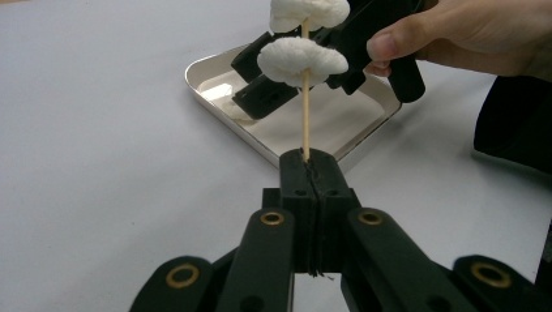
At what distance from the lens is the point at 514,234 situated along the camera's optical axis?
192 mm

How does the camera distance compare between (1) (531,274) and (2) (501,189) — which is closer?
(1) (531,274)

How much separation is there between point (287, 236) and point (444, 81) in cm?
34.1

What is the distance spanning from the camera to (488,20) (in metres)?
0.161

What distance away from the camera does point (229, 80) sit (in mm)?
261

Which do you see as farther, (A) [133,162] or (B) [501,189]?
(B) [501,189]

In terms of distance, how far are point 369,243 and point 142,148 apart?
176 mm

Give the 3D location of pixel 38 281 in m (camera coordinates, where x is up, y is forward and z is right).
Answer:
(-0.059, 0.131, -0.111)

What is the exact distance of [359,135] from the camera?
236mm

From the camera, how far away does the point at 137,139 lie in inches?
7.87

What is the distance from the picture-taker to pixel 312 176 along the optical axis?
0.304 ft

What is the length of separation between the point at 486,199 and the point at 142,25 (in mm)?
366

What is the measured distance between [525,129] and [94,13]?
0.421m

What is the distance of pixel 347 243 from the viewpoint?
0.073 meters

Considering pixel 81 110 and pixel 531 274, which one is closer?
pixel 531 274

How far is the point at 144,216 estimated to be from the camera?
0.161 metres

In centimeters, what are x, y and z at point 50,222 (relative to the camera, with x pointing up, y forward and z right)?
(-3.6, 15.1, -12.1)
